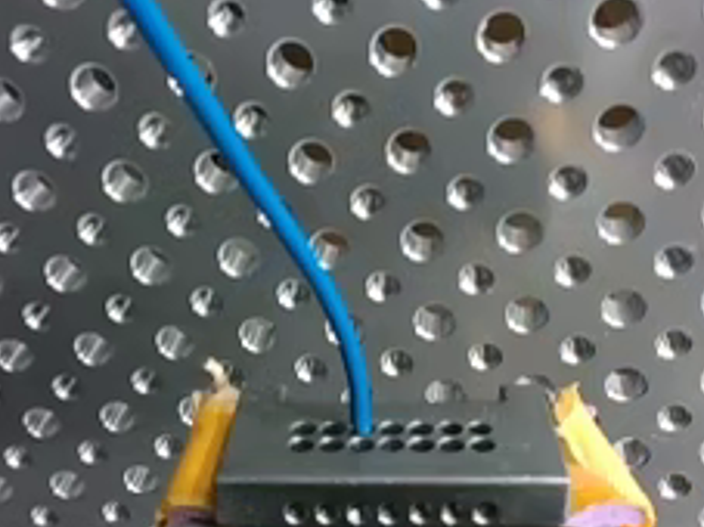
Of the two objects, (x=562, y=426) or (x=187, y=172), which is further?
(x=187, y=172)

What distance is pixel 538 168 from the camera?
7.23 inches

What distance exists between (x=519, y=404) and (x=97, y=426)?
14.0 cm

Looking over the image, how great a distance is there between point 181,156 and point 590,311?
0.09 metres

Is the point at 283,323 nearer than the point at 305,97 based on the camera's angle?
No

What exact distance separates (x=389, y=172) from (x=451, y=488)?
0.09 metres

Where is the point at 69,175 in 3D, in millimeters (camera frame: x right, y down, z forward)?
(-59, -18, 197)

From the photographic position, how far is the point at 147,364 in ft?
0.72

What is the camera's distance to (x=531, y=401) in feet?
0.40

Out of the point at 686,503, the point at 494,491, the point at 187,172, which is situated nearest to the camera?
the point at 494,491

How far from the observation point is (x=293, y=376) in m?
0.22

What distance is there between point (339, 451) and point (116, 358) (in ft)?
0.39

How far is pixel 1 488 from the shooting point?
24.7 cm

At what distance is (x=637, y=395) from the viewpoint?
20.8cm

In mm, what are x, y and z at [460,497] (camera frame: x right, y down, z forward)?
(13, 27, 107)

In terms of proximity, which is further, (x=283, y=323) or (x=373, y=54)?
(x=283, y=323)

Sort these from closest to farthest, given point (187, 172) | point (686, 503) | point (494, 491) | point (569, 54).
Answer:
point (494, 491)
point (569, 54)
point (187, 172)
point (686, 503)

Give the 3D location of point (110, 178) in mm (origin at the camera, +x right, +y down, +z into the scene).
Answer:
(-51, -18, 198)

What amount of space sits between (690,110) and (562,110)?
0.02m

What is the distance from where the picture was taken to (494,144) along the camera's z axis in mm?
184

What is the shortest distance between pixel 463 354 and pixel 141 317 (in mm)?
74

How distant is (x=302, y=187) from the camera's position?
19.2 cm

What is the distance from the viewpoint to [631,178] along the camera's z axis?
0.18 meters
